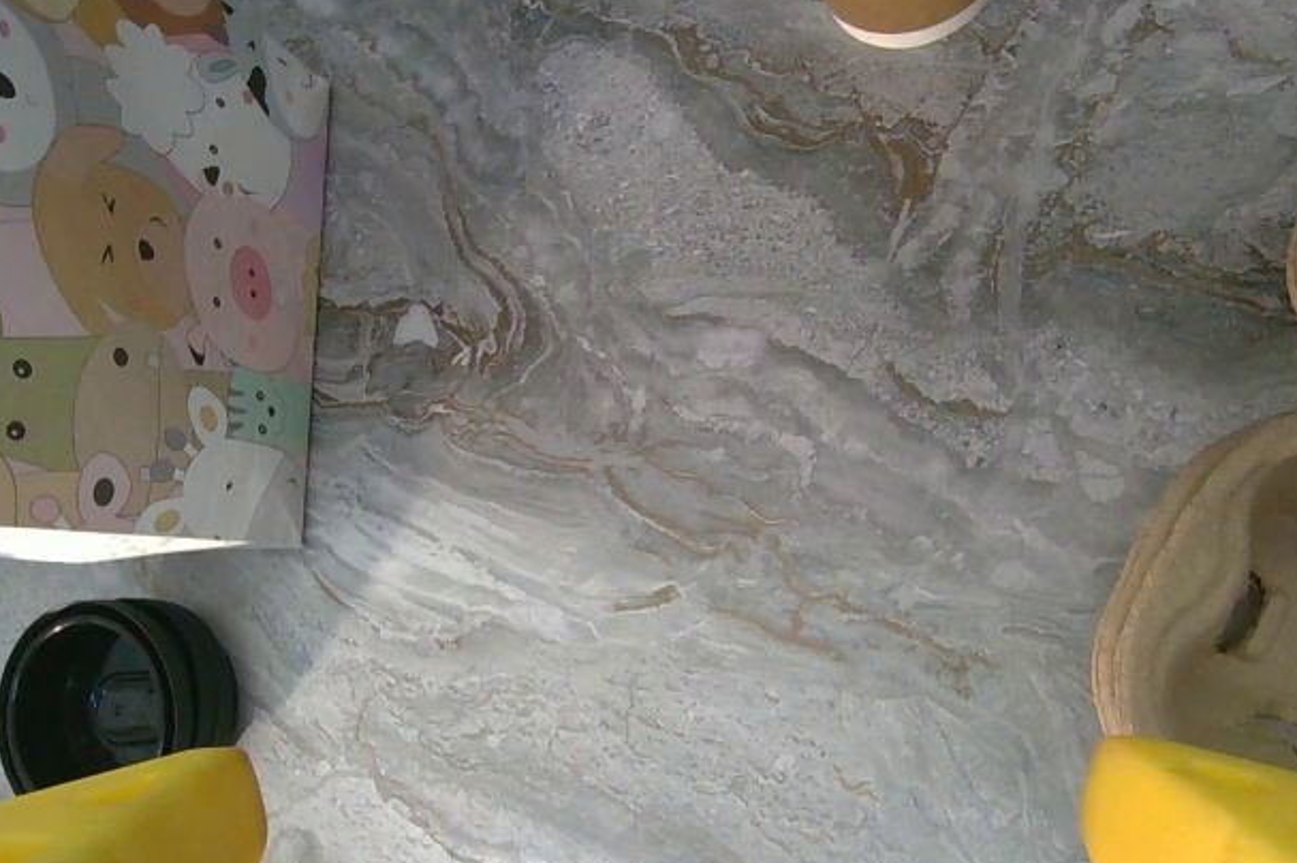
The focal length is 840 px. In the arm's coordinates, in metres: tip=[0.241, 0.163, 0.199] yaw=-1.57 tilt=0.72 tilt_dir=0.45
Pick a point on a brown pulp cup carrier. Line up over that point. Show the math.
Brown pulp cup carrier: at (1210, 579)
Where the gripper would land: (879, 682)
Gap right in the picture ≈ 0.081 m
Gap up in the picture ≈ 0.026 m
Picture right, in the arm's axes = (cos(yaw), sin(yaw)) = (cos(-1.57), sin(-1.57)) = (0.001, -1.000)
Picture up, in the arm's axes = (-sin(yaw), cos(yaw)) = (1.000, 0.001)
Move = gap right · picture right + gap up · picture up = 0.081 · (0.001, -1.000) + 0.026 · (1.000, 0.001) = (0.026, -0.081) m
Goal = tip + move = (0.241, 0.163) + (0.026, -0.081) = (0.267, 0.082) m
Distance to move = √(0.026² + (-0.081)²) = 0.085 m
Lined up before the move (within 0.02 m)? 0.085 ≥ 0.02, so no
